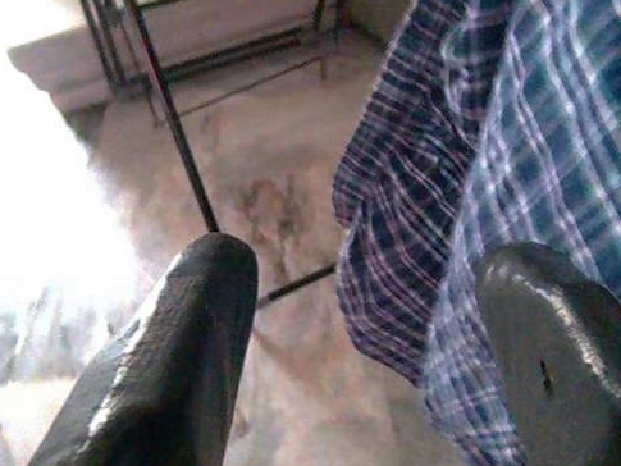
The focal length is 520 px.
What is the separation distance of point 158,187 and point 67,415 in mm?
1105

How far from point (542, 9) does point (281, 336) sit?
2.446 feet

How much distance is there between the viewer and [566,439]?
6.9 centimetres

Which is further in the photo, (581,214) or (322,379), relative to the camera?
(322,379)

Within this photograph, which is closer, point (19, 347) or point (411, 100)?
point (411, 100)

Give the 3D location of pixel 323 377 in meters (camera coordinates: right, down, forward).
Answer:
(0.022, 0.229, 0.822)

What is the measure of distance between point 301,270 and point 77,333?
39.4 centimetres

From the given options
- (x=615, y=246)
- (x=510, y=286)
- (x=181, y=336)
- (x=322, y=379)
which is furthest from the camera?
(x=322, y=379)

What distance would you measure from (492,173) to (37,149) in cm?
124.2

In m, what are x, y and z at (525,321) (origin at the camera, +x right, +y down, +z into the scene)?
(0.034, 0.014, 0.080)

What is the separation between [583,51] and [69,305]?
3.066 feet

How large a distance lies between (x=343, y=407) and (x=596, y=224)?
68.6 centimetres

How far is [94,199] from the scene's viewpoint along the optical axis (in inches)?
43.52

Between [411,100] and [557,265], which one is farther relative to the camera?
[411,100]

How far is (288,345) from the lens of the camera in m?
0.863

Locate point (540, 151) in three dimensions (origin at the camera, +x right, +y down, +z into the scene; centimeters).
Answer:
(8.5, -3.0, 18.7)

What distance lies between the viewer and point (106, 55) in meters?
1.233

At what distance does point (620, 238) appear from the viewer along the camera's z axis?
0.148m

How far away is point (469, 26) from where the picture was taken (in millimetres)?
235

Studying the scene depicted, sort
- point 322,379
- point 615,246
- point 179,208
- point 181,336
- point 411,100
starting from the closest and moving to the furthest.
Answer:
point 181,336, point 615,246, point 411,100, point 322,379, point 179,208

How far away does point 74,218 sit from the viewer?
1070 mm

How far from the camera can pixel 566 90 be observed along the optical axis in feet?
0.564

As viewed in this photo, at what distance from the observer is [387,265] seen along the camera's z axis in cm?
34.5
